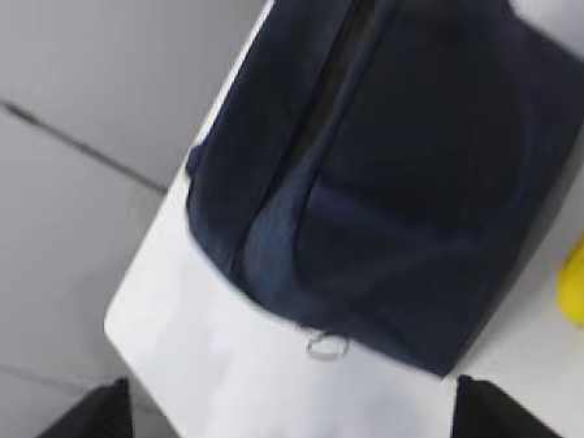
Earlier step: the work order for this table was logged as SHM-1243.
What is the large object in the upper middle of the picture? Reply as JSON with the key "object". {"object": "bag"}
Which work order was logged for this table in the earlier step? The work order logged was SHM-1243.
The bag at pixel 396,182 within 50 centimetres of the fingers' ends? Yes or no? yes
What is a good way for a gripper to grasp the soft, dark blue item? Pinch a fold of the fabric
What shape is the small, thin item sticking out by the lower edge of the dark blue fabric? It is a rounded loop.
